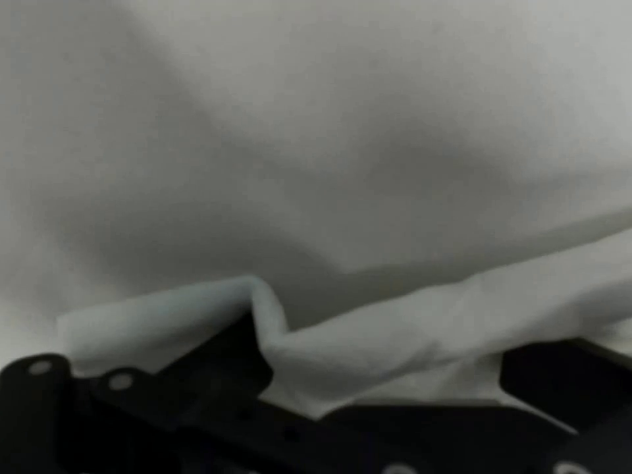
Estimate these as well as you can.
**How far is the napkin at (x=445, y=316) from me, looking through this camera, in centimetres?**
12.5cm

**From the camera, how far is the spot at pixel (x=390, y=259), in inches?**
5.0in

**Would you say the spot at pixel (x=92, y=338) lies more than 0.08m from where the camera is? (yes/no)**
Yes

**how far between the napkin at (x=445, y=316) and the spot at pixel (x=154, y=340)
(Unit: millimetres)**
76mm

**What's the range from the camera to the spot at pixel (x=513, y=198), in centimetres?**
11.7cm

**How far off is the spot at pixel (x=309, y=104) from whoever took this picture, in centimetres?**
9.8cm

